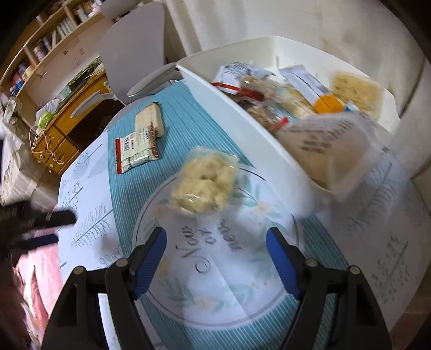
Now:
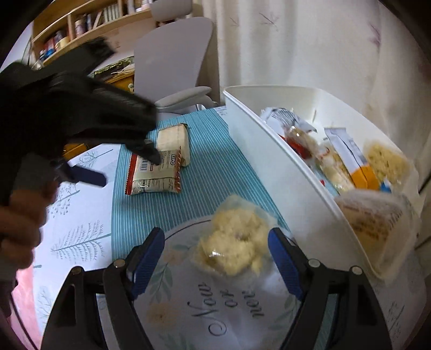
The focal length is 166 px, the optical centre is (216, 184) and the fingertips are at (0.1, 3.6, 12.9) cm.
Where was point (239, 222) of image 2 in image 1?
[202, 167]
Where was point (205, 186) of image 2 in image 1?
[177, 146]
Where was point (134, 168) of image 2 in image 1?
[120, 150]
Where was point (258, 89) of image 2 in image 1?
[211, 53]
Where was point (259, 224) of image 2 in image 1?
[222, 165]
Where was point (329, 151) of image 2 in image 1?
[286, 89]
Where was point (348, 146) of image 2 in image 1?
[304, 80]
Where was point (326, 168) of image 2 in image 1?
[285, 105]
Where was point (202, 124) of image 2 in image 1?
[171, 97]
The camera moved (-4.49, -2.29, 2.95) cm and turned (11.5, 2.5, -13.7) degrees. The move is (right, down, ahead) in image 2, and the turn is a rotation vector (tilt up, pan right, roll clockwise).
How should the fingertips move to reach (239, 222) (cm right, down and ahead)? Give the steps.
Match in image 1: (202, 167)
Lens distortion: small
Without the rotation = (202, 167) rotated by (-11.5, -2.5, 13.7) degrees = (195, 196)
Parallax in x = 195 - 239 = -44 px
Pixels from centre = 195 - 216 = -21 px
Depth = (focal length · move right - pixels from centre · move ahead) / parallax = (166 · (-4.49) - (-21) · 2.95) / (-44) = (-745.34 - (-61.95)) / (-44) = -683.39 / (-44) = 15.5 cm
Right of the camera ≈ 2.3 cm
Down from the camera ≈ 3.6 cm
From the fingertips = (right, down, depth) - fingertips = (2.3, 3.6, 15.5) - (0.1, 3.6, 12.9) = (2.2, 0.0, 2.6) cm
Is that point where the fingertips would close? no
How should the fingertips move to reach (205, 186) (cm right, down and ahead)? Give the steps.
Match in image 1: (177, 146)
Lens distortion: small
Without the rotation = (177, 146) rotated by (-11.5, -2.5, 13.7) degrees = (177, 171)
Parallax in x = 177 - 205 = -28 px
Pixels from centre = 177 - 216 = -39 px
Depth = (focal length · move right - pixels from centre · move ahead) / parallax = (166 · (-4.49) - (-39) · 2.95) / (-28) = (-745.34 - (-115.05)) / (-28) = -630.29 / (-28) = 22.5 cm
Right of the camera = (x - centre x) · depth / focal length = (205 - 216) · 22.5 / 166 = -1.5 cm
Down from the camera = (y - centre y) · depth / focal length = (186 - 184) · 22.5 / 166 = 0.3 cm
From the fingertips = (right, down, depth) - fingertips = (-1.5, 0.3, 22.5) - (0.1, 3.6, 12.9) = (-1.6, -3.3, 9.6) cm
Is that point where the fingertips would close? no
